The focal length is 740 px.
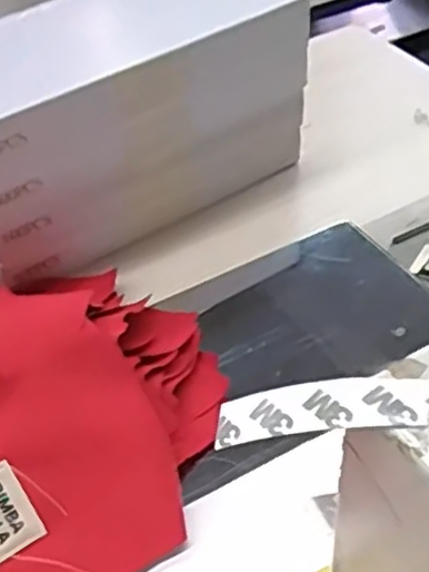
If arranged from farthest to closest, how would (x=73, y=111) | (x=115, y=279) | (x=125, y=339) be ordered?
1. (x=115, y=279)
2. (x=73, y=111)
3. (x=125, y=339)

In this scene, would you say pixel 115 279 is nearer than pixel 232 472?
No

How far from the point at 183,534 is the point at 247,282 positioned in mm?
229

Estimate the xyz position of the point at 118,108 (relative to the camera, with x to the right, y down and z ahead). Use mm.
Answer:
(-72, -130, 558)

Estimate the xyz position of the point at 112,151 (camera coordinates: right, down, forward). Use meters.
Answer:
(-0.079, -0.103, 0.581)

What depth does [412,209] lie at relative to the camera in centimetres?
65.7

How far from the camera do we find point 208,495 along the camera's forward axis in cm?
45.0

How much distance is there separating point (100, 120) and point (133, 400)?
21.8cm

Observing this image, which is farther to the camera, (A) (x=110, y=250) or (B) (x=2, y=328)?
(A) (x=110, y=250)

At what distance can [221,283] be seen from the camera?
0.59 metres

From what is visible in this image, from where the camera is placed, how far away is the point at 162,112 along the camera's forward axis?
1.917 feet

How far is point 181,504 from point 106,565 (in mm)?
60

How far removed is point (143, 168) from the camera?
2.009ft

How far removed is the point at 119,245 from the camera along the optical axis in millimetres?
649

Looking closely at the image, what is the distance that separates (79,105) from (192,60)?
94 millimetres

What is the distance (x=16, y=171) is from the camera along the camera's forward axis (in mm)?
546

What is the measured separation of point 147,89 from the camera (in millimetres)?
562

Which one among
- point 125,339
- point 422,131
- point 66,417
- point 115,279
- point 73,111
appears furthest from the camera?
point 422,131

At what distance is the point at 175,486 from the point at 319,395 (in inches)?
10.67

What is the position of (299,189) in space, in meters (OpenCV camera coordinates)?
(0.078, -0.088, 0.706)

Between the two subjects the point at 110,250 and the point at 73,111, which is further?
the point at 110,250

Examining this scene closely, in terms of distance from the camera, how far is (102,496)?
0.42 m

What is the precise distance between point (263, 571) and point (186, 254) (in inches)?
12.09
